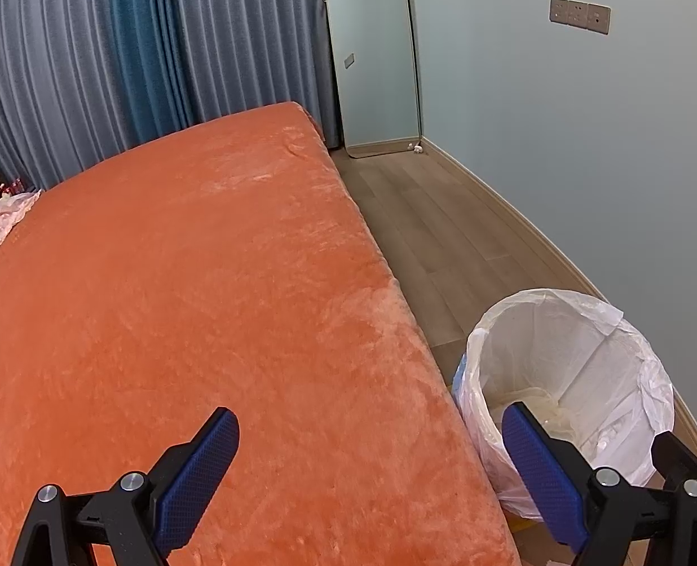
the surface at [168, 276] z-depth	20.5 in
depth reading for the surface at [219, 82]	62.8 in
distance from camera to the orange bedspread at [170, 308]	18.2 in
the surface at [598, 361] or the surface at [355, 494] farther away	the surface at [598, 361]
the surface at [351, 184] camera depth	68.5 in
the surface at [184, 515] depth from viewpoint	2.5 in
